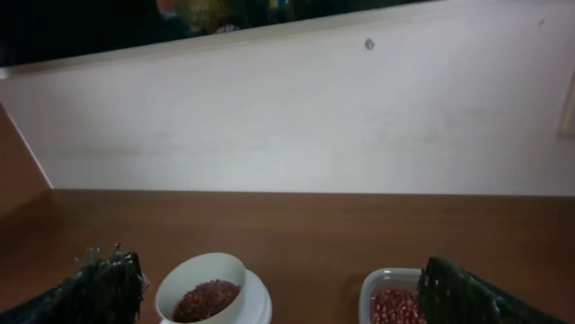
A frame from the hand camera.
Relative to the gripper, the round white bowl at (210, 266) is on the left.
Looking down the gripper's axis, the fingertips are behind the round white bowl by 26.5 centimeters.
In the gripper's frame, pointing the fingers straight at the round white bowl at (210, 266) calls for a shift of 11.5 centimeters to the left and 26.0 centimeters down.
